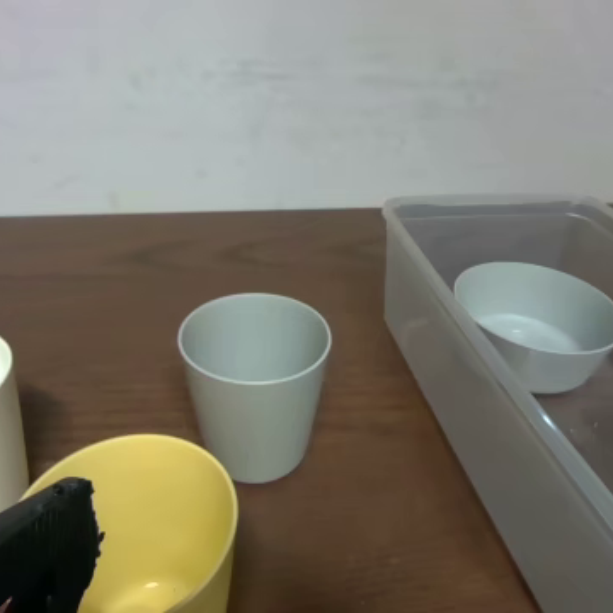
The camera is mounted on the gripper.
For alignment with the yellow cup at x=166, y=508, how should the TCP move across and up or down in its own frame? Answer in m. Left: 0.077 m, then down: 0.107 m
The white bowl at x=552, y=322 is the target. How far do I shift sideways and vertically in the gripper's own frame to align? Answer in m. Right: 0.156 m, then down: 0.125 m
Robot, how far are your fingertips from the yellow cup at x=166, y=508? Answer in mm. 166 mm
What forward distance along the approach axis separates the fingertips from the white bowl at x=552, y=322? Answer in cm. 30.6 cm
